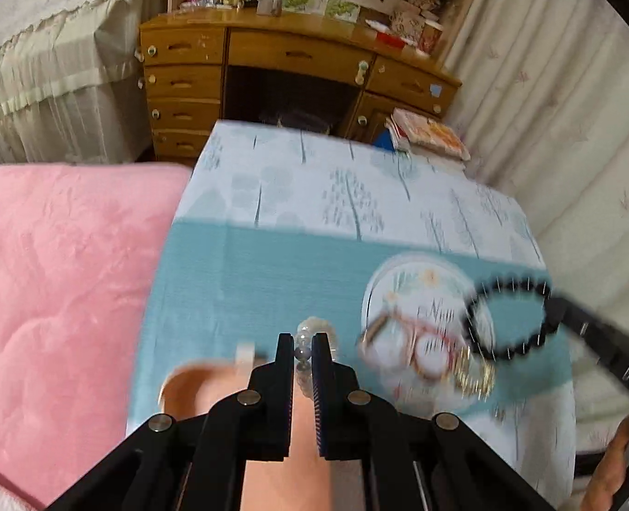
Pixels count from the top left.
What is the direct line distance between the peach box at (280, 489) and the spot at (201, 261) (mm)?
Around 245 millimetres.
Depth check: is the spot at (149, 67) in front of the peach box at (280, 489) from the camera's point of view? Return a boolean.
false
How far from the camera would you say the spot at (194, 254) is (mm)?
The camera is 294 millimetres from the spot at (194, 254).
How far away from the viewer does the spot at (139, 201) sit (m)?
Depth: 0.455 metres.
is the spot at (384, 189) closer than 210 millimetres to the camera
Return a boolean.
false
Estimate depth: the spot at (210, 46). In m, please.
It's about 0.732 metres away.
